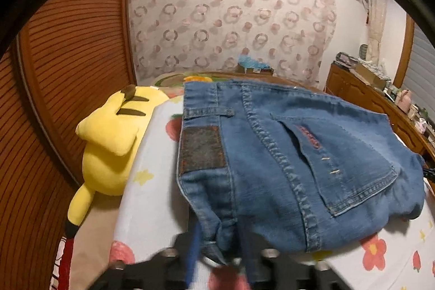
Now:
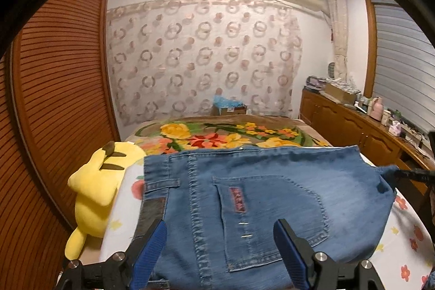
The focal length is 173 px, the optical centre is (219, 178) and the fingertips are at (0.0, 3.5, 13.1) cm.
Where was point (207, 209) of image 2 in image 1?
[283, 144]
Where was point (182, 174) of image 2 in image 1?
[235, 104]
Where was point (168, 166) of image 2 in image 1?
[216, 93]
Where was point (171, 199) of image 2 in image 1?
[227, 128]
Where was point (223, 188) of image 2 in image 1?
[289, 124]
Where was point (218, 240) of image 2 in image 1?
[309, 180]
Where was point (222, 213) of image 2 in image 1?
[301, 148]
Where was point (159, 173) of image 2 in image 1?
[205, 99]
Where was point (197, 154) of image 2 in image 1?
[251, 85]
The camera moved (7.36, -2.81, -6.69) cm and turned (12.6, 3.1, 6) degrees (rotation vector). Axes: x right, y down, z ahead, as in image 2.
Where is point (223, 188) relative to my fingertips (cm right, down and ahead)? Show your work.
In image 1: (289, 124)
Lens distortion: too large to triangulate
Depth ≈ 25.1 cm
Right of the camera = (x - centre x) × depth / focal length = (223 - 219) × 25.1 / 173 = 0.6 cm
Down from the camera = (y - centre y) × depth / focal length = (188 - 178) × 25.1 / 173 = 1.5 cm
From the fingertips = (right, down, depth) - fingertips = (0.6, 1.5, 25.1) - (0.0, 3.5, 13.1) = (0.6, -2.0, 12.0) cm
Would closing now pinch that exact spot? no
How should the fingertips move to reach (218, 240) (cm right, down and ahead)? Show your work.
In image 1: (309, 180)
Lens distortion: too large to triangulate
Depth ≈ 18.3 cm
Right of the camera ≈ -0.1 cm
Down from the camera ≈ 6.8 cm
From the fingertips = (right, down, depth) - fingertips = (-0.1, 6.8, 18.3) - (0.0, 3.5, 13.1) = (-0.1, 3.3, 5.2) cm
Would closing now pinch that exact spot? no
